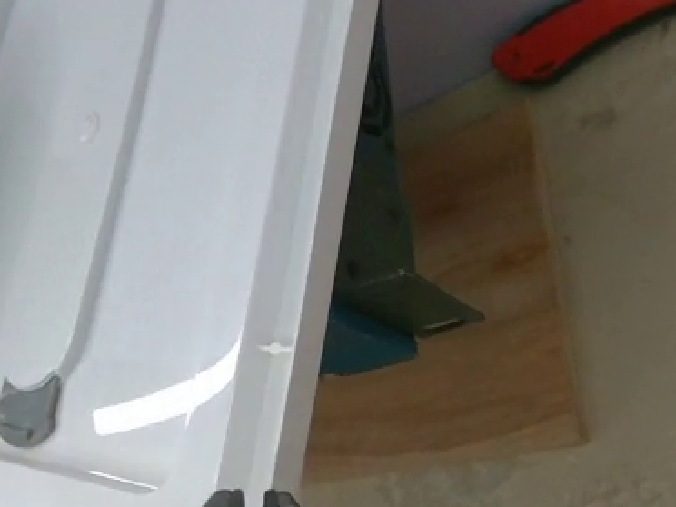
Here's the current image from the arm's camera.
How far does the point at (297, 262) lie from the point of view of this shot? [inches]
7 in.
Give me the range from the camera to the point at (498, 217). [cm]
Roughly 50 cm from the viewpoint.
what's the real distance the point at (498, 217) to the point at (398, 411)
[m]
Roughly 0.14 m.
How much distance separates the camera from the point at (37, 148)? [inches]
10 in or so.
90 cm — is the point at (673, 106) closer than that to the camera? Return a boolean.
true
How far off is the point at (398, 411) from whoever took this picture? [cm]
That's 50 cm.
